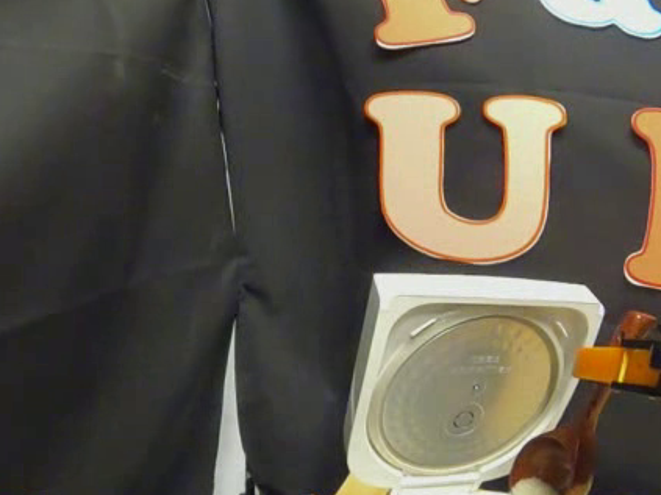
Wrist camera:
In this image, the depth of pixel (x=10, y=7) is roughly forty-eight centimetres.
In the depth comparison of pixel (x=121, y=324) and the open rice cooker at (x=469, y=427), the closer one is the open rice cooker at (x=469, y=427).
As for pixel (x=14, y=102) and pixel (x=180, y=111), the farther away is pixel (x=180, y=111).
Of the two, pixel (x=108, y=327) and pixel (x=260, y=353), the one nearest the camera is pixel (x=108, y=327).
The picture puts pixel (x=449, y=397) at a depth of forty-six centimetres.
